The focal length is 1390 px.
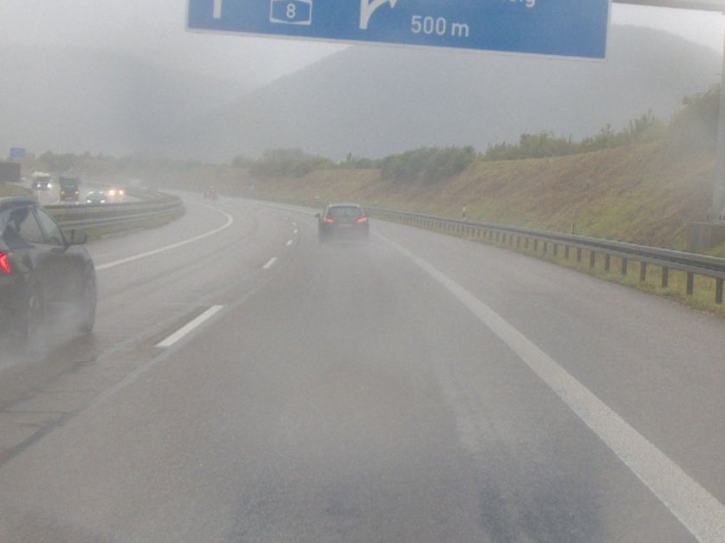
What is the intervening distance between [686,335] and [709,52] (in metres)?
7.02

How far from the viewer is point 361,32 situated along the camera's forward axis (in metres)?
35.8

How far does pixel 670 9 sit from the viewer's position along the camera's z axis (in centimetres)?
3548

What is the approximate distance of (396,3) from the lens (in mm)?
35776

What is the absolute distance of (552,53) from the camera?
35925mm

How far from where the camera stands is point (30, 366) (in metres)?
11.8

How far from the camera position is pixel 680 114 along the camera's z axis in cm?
3577

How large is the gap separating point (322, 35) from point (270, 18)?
1410 millimetres

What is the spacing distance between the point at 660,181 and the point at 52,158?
1567 cm

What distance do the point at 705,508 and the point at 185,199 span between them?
29876mm

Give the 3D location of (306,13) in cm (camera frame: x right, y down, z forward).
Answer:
(-144, -635, 3571)

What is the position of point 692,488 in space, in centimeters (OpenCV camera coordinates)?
(177, 111, 744)

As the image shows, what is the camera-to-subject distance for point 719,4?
35274 mm

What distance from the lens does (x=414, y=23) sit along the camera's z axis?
35.8 metres

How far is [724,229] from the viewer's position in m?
35.7

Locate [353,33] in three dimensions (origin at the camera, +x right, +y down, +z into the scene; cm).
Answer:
(-25, -588, 3576)

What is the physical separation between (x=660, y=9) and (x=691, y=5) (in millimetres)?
773
